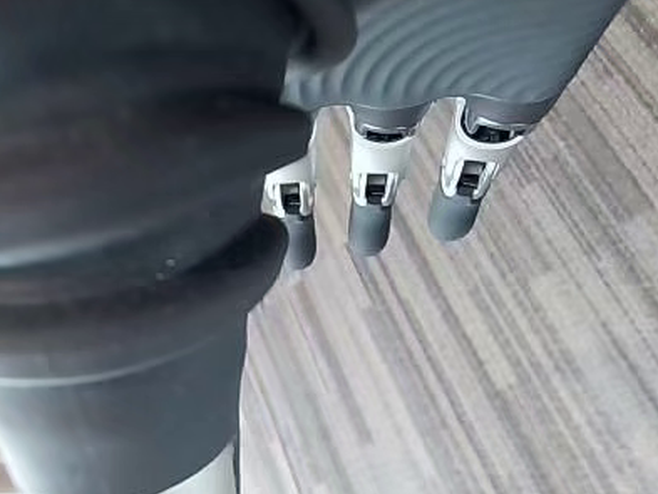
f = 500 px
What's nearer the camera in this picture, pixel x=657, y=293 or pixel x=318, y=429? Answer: Pixel x=657, y=293.
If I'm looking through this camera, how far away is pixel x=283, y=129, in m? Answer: Its depth is about 0.062 metres.
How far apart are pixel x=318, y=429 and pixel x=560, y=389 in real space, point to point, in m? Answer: Just about 0.367 metres.
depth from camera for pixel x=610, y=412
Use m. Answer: Maybe 0.535 metres.
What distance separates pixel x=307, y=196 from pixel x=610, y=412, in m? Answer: approx 0.529 metres
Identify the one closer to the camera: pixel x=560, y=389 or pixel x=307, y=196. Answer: Pixel x=307, y=196 is nearer the lens.
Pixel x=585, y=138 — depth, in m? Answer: Depth: 0.574 metres.
